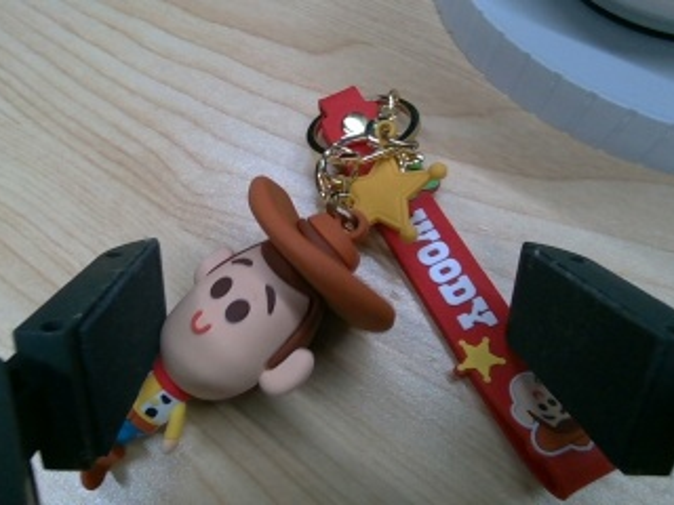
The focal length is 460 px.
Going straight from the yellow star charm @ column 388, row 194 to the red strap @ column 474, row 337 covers 1.5 inches.
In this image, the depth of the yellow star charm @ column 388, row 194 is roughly 4.5 inches.
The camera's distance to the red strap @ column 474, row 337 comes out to 4.1 inches.
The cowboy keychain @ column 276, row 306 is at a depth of 3.6 inches.
